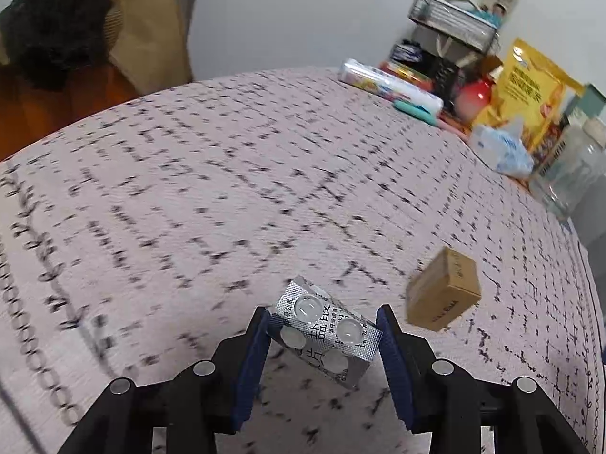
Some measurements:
further back: the small brown cardboard box or the silver blister pack: the small brown cardboard box
farther of the patterned pink cloth and the yellow snack bag: the yellow snack bag
distance the yellow snack bag at pixel (x=531, y=84) to the small brown cardboard box at pixel (x=447, y=288): 662 mm
